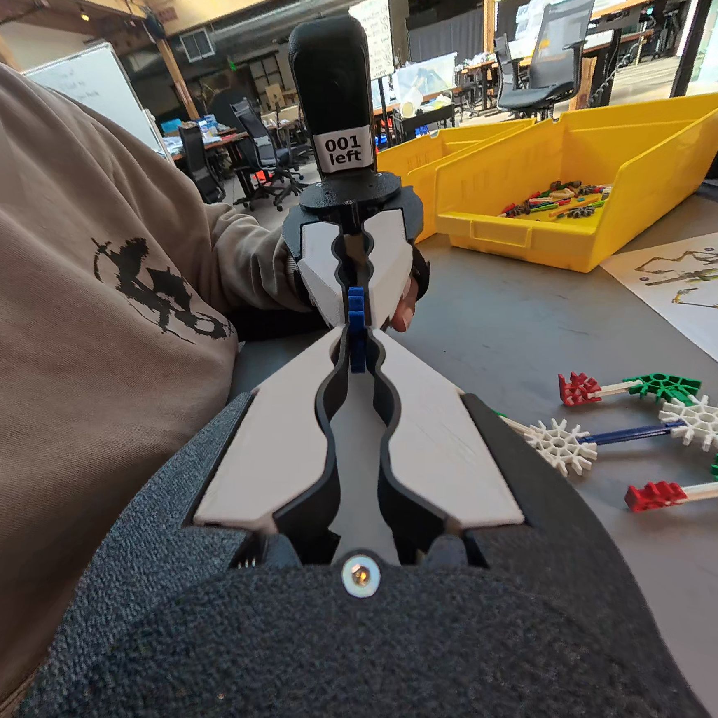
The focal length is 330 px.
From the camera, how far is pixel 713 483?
0.158 meters

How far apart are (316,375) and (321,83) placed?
0.194 m

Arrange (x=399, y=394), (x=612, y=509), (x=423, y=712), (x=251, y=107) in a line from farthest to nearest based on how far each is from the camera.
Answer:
1. (x=251, y=107)
2. (x=612, y=509)
3. (x=399, y=394)
4. (x=423, y=712)

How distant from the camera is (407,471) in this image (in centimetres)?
7.3

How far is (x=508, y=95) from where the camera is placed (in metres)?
3.149

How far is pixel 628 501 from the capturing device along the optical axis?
0.539ft

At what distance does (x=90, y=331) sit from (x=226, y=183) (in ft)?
18.744

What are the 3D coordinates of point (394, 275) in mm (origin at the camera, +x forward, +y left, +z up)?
(175, -19, 44)

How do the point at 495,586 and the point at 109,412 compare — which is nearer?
the point at 495,586

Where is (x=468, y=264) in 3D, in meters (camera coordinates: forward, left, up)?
(0.425, -0.140, 0.121)

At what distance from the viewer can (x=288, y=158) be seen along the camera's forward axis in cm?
386.0

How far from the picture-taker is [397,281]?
175mm

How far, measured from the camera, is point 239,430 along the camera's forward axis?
0.084 metres

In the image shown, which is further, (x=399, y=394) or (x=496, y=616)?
(x=399, y=394)

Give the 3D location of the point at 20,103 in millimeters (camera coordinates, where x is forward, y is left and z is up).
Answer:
(237, 237, 180)

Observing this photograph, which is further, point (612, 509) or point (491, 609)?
point (612, 509)

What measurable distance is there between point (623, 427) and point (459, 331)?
0.150 meters

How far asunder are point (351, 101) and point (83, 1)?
24.163 feet

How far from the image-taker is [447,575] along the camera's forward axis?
52mm

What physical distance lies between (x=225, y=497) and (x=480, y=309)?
32.3cm

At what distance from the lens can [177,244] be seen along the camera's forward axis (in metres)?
0.344

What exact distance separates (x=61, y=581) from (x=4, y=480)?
0.072m

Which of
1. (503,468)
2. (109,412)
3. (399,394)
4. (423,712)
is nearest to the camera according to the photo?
(423,712)
